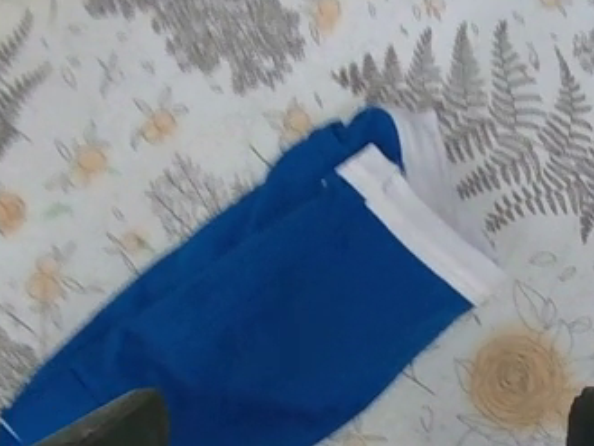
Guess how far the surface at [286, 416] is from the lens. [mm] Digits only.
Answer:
316
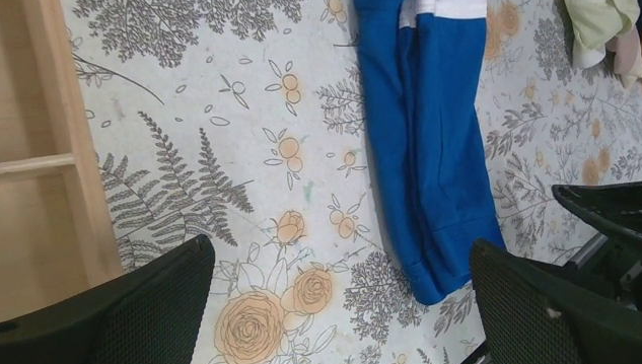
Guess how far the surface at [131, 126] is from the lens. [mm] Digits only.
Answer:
199
